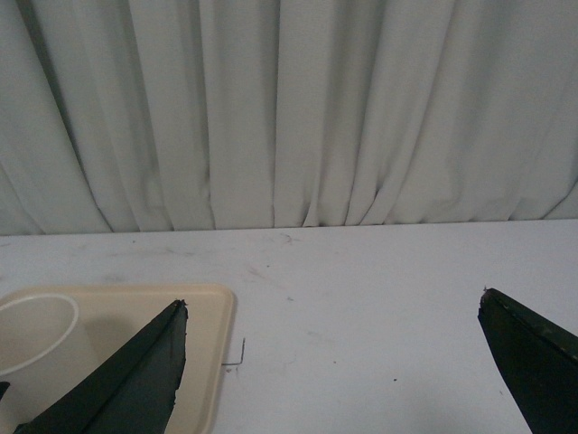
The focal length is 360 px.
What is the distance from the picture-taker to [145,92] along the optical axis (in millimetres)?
478

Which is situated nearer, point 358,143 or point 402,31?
point 402,31

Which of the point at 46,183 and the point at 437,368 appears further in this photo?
the point at 46,183

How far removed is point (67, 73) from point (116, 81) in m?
0.066

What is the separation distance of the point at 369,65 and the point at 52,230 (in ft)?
1.888

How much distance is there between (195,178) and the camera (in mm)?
550

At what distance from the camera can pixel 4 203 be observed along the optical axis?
570 mm

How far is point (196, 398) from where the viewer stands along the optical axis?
357mm

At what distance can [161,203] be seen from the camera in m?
0.580

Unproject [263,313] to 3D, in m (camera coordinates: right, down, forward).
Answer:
(-0.033, 0.117, 0.459)

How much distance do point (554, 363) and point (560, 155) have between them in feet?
2.070

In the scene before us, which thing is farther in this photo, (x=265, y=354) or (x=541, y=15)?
(x=541, y=15)

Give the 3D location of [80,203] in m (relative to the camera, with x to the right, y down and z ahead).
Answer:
(-0.335, -0.028, 0.574)

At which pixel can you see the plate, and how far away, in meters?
(203, 335), 0.426 meters

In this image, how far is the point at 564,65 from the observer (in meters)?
0.480

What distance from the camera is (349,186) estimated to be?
0.581m

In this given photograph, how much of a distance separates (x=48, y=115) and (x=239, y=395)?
1.436ft

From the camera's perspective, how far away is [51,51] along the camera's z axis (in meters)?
0.448
